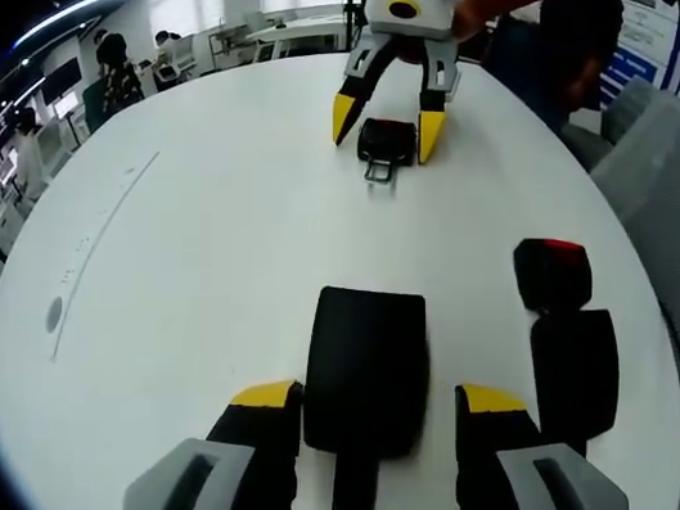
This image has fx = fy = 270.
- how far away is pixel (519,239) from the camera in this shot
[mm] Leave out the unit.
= 171
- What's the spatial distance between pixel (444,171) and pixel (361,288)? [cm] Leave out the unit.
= 13.8
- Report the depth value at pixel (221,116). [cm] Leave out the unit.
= 34.3
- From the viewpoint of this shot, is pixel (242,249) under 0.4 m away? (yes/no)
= yes
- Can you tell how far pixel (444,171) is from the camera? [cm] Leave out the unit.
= 22.2
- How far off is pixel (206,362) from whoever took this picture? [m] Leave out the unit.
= 0.137
